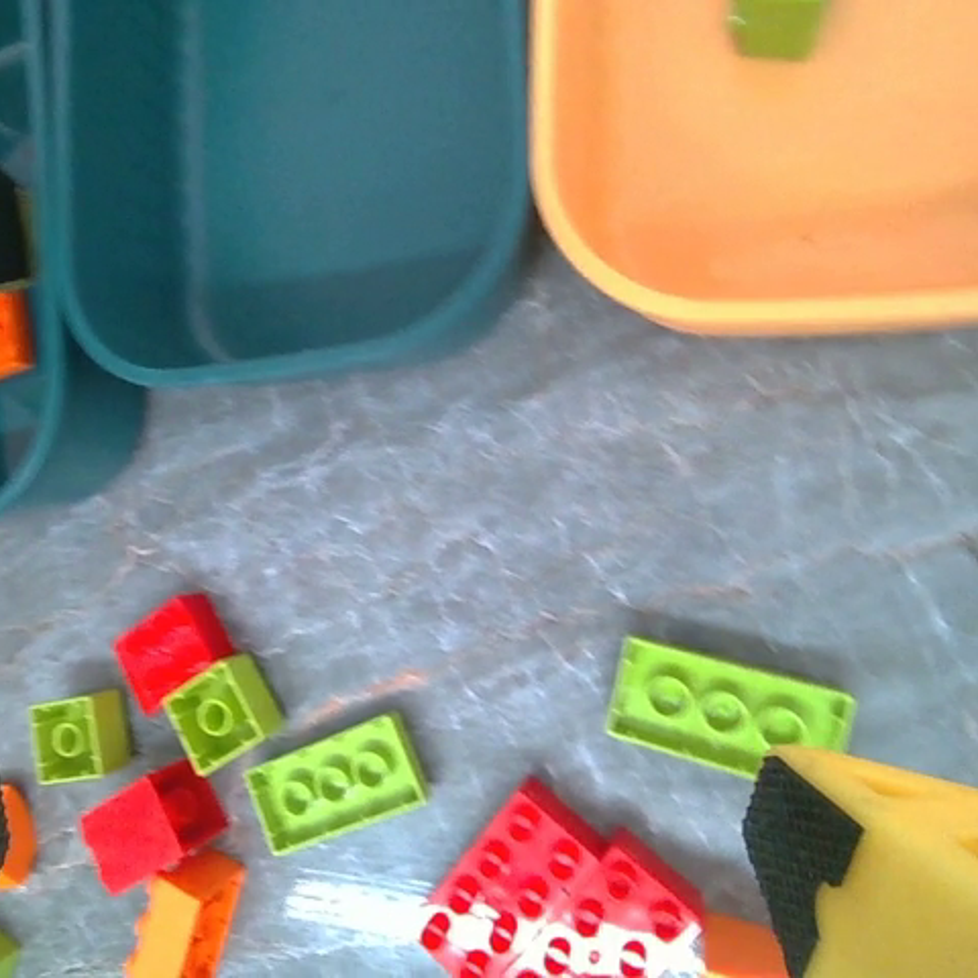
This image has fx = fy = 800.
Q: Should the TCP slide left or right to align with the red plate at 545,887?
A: Right
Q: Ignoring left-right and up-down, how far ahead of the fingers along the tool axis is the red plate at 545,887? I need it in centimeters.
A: 10 cm
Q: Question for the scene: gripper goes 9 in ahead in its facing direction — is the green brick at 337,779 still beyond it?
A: No
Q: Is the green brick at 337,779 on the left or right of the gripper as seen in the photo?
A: Left
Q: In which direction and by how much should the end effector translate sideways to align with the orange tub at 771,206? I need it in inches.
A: 5 in right
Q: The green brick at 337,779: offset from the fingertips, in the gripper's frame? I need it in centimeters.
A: 1 cm left, 15 cm down, 14 cm forward
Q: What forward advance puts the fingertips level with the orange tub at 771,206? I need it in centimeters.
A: 19 cm
